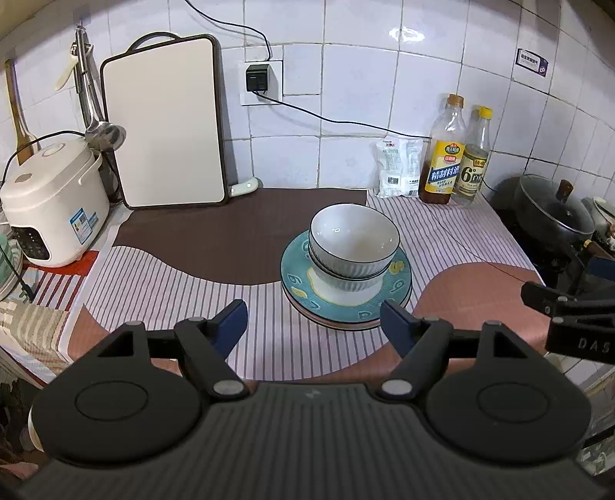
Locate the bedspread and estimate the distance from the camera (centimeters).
I can't spot any bedspread.

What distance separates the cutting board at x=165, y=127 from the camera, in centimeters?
~51.2 centimetres

